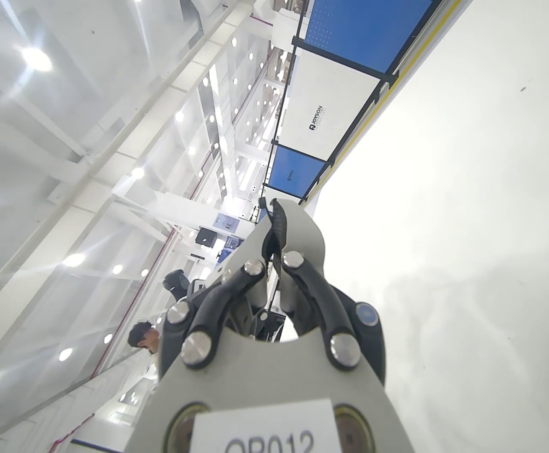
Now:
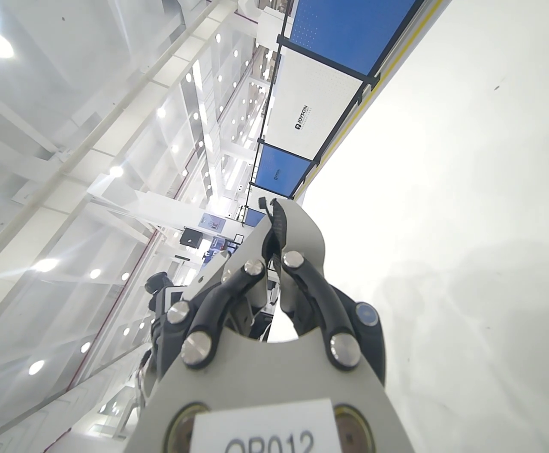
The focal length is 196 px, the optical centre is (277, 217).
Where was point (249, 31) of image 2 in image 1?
[264, 34]
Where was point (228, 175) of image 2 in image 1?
[242, 176]
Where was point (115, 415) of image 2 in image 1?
[133, 405]
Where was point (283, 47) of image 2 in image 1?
[298, 48]
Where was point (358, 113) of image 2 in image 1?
[375, 112]
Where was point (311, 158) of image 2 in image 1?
[325, 158]
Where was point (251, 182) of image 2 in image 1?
[265, 183]
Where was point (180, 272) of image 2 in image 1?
[195, 270]
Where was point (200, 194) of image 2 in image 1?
[215, 194]
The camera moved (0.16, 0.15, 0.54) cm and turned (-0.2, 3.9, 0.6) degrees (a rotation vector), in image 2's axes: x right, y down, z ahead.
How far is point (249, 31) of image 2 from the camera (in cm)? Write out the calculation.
Same point in image 1: (264, 34)
Lens distortion: small
Corrected for the turn = (264, 34) rotated by (0.2, -3.9, -0.6) degrees = (249, 32)
Shift in y = 32 - 31 = 1 px, too small to triangulate
Depth ~ 520.4 cm
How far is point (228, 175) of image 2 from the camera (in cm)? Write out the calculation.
Same point in image 1: (242, 176)
Lens distortion: small
Corrected for the turn = (242, 176) rotated by (0.2, -3.9, -0.6) degrees = (228, 175)
Shift in x = 228 - 228 = 0 px, too small to triangulate
Depth ~ 618.9 cm
